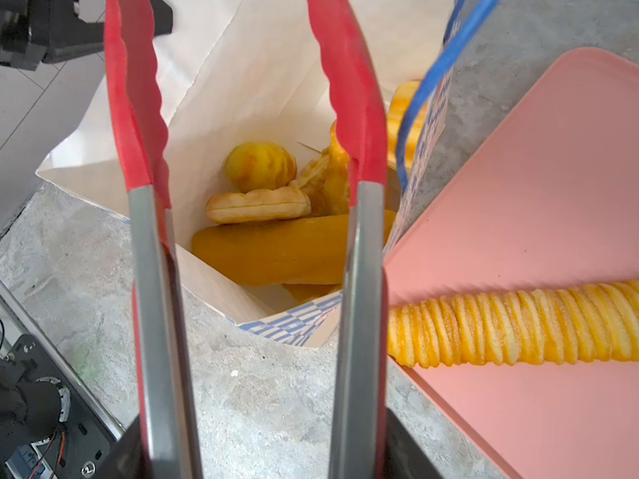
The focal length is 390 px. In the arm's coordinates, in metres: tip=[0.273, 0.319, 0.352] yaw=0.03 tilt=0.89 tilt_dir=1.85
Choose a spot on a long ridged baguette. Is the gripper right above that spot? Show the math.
Long ridged baguette: at (635, 320)
Going straight down, the gripper lands at: (363, 389)
Offset right in the picture ≈ 0.226 m
Offset up in the picture ≈ 0.052 m
Picture right, in the arm's axes = (cos(yaw), sin(yaw)) = (cos(0.03), sin(0.03)) = (1.000, 0.030)
Picture up, in the arm's axes = (-sin(yaw), cos(yaw)) = (-0.030, 1.000)
Move = offset right × picture right + offset up × picture up = 0.226 × (1.000, 0.030) + 0.052 × (-0.030, 1.000) = (0.224, 0.059) m
Goal = tip + move = (0.273, 0.319) + (0.224, 0.059) = (0.497, 0.378) m
Distance to move = √(0.224² + 0.059²) = 0.232 m
Lined up (within 0.02 m)? 0.232 ≥ 0.02, so no
